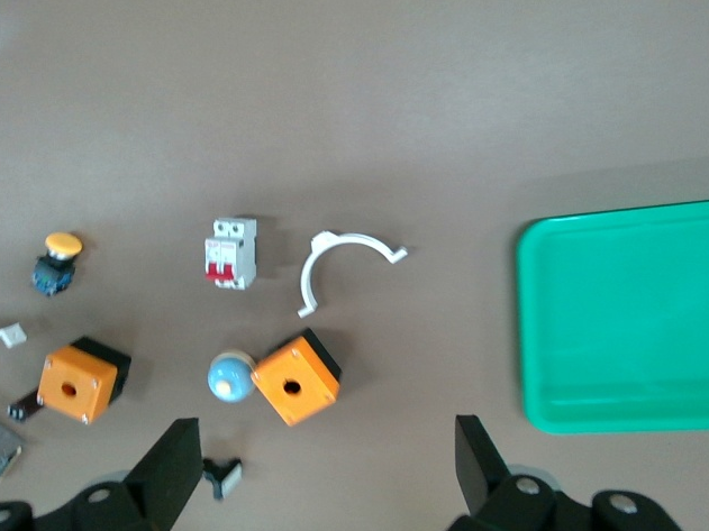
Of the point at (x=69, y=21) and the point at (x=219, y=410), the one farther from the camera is the point at (x=219, y=410).
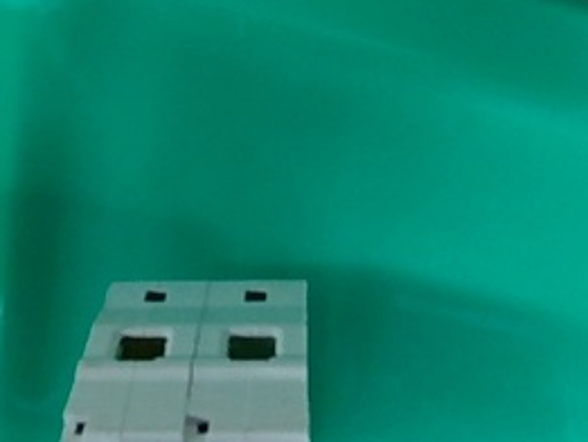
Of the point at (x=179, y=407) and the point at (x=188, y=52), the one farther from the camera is the point at (x=188, y=52).
